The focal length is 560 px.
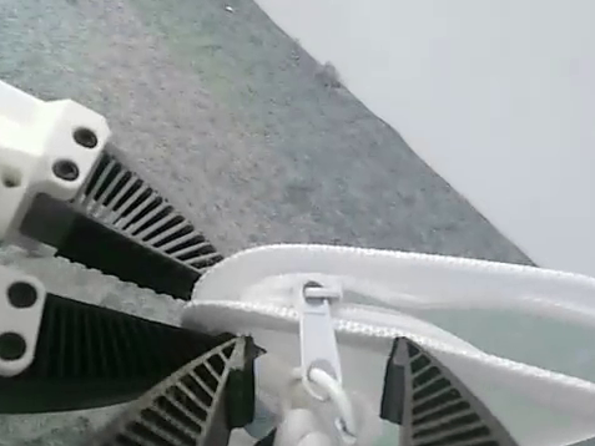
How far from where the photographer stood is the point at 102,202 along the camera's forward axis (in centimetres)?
15.3

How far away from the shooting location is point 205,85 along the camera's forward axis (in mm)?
483

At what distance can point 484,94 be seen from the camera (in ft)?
1.699

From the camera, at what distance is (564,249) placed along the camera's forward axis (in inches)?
19.23

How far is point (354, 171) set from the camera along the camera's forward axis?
1.549ft

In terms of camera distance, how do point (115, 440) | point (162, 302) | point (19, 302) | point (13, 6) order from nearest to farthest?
1. point (115, 440)
2. point (19, 302)
3. point (162, 302)
4. point (13, 6)

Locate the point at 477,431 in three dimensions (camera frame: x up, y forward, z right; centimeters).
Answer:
(-3.5, 9.3, 3.0)

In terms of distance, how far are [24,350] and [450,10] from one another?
1.637 feet

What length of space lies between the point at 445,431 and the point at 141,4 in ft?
1.776

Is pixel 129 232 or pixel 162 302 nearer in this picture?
pixel 129 232

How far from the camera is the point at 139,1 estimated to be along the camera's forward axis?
0.545m

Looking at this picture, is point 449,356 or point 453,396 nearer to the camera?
point 453,396

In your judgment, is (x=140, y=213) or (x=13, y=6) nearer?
(x=140, y=213)

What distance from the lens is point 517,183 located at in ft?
1.673

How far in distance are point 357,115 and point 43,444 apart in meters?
0.381

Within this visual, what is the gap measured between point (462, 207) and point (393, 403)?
39.5 centimetres

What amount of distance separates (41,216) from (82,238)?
15mm

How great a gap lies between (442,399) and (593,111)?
1.380 feet

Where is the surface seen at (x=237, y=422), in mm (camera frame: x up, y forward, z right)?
(-43, 119, -13)

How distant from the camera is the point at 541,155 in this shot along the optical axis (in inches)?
19.24

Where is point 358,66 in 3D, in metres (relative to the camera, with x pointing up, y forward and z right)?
(0.168, 0.610, 0.066)

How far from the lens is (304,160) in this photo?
0.459m

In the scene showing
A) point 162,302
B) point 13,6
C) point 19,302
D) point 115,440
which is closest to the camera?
point 115,440
